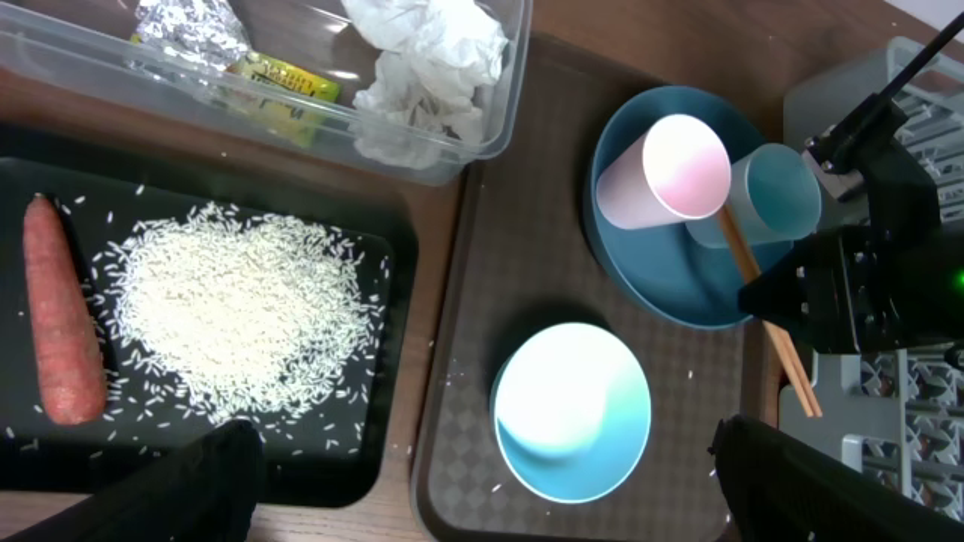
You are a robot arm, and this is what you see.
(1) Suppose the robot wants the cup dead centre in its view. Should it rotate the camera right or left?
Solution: Right.
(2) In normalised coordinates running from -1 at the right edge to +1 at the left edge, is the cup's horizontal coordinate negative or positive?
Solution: Negative.
